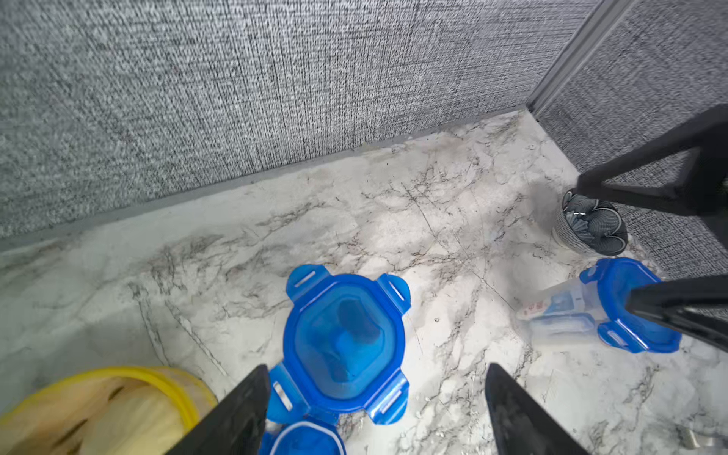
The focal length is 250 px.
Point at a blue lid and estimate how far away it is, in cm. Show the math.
Position in the image: (337, 373)
Edges: (283, 343), (403, 350)
Apparent size = sqrt((403 - 283)**2 + (350 - 343)**2) = 120 px
Real size ~ 8.2 cm
Distance = focal length * real size / apparent size = 250 * 8.2 / 120 = 17.1 cm
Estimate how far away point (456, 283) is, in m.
0.367
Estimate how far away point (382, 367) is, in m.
0.175
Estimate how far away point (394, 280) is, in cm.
19.2
